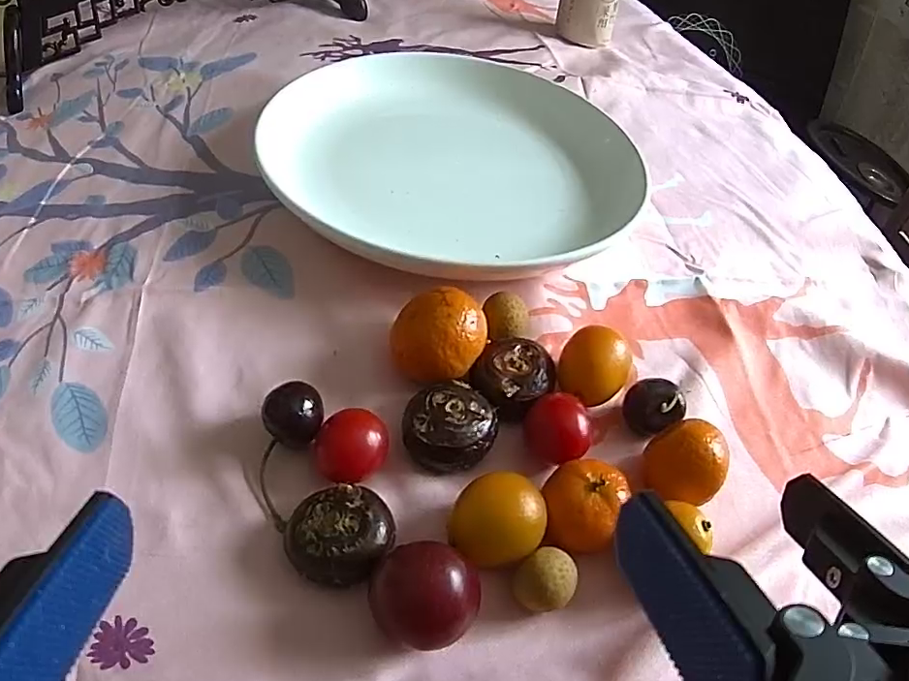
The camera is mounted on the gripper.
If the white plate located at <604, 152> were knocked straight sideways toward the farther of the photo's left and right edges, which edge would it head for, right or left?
Left
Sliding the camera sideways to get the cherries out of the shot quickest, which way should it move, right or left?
Right
